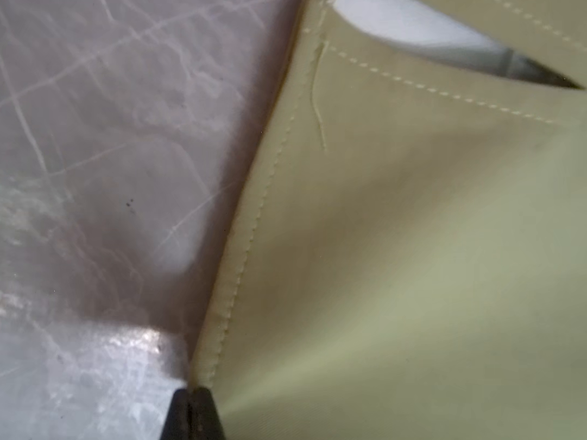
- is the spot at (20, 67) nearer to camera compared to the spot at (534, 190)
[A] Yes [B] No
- A
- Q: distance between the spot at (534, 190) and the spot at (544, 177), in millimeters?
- 5 mm
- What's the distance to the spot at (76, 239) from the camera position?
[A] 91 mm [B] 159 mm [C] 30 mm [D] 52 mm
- A
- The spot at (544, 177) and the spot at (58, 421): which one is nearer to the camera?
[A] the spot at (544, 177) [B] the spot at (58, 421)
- B
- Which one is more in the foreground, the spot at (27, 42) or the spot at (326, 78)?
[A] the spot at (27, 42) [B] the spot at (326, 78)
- A
